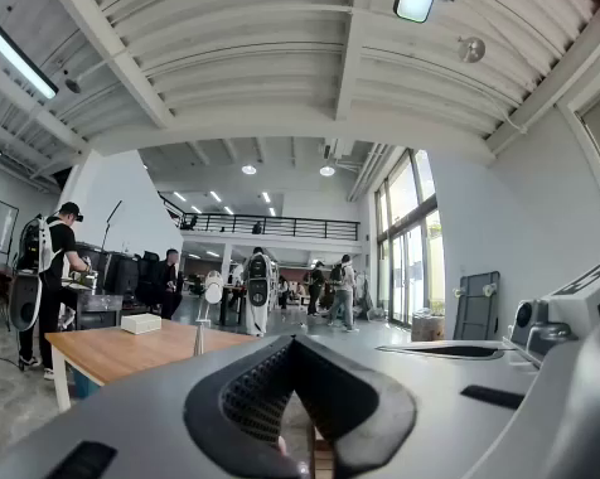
Find the distance between the white box at (140, 322) and the camera. Use metres. Leave out the unit.
=> 0.91
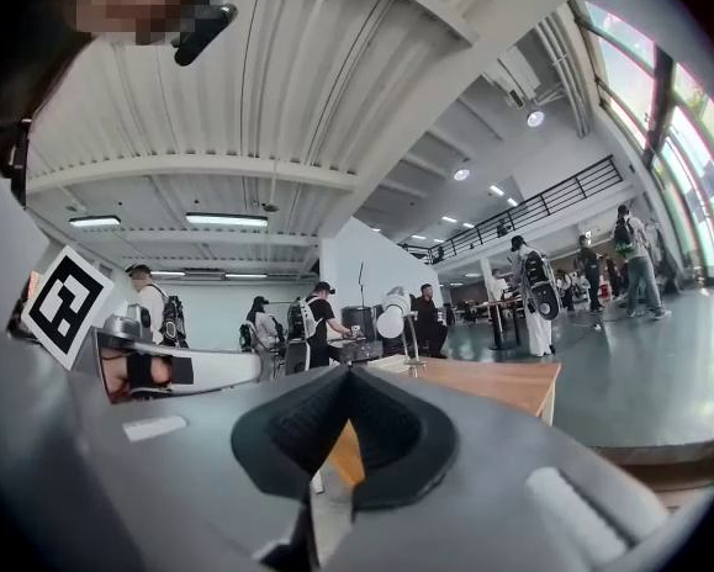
Find the distance between the lamp at (395, 323) and the camera. Use metres. Leave out the unit.
=> 0.35
